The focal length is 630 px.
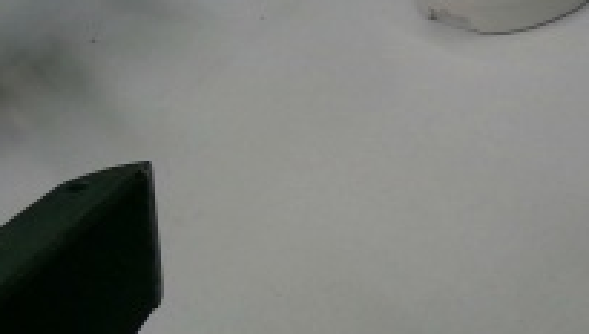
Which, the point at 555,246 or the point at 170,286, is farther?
the point at 170,286

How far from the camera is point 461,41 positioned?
0.27 meters

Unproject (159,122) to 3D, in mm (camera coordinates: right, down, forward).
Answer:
(-66, -23, 327)

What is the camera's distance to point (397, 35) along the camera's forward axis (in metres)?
0.29

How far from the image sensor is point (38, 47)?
0.45m

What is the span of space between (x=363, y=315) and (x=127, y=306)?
0.438ft

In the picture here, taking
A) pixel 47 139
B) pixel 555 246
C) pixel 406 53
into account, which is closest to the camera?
pixel 555 246

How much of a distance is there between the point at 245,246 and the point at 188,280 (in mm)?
25

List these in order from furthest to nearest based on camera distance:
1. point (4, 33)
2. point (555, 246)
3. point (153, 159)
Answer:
point (4, 33) → point (153, 159) → point (555, 246)

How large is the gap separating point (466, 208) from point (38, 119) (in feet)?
0.87

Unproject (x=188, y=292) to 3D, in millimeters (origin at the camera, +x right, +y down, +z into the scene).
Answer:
(-38, 46, 244)

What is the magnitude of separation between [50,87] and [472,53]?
0.26 meters

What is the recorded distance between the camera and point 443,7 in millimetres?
271

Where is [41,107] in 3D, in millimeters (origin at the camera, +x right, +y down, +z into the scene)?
(-144, -35, 386)

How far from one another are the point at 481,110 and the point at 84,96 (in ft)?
0.77

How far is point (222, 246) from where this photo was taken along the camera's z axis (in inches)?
9.95

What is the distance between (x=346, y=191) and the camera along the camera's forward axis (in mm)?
244

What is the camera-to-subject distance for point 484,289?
0.19 m

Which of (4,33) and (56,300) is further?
(4,33)

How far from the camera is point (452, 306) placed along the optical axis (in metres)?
0.19

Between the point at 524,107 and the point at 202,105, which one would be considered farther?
the point at 202,105

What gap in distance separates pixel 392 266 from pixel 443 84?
0.09 metres

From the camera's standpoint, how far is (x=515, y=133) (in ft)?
0.74
